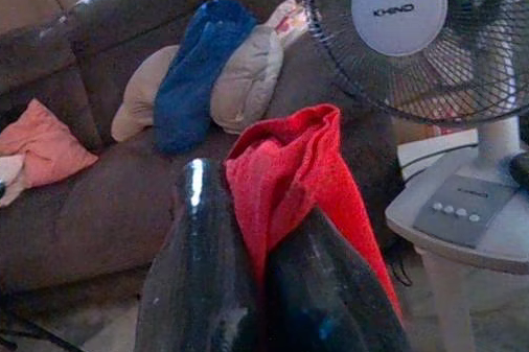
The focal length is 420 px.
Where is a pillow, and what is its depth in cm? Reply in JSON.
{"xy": [245, 87], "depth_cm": 94.1}
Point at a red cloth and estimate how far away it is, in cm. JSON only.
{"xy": [286, 169], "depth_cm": 6.9}
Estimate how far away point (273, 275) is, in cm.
6.1
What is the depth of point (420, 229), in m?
0.657
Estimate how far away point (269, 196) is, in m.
0.065
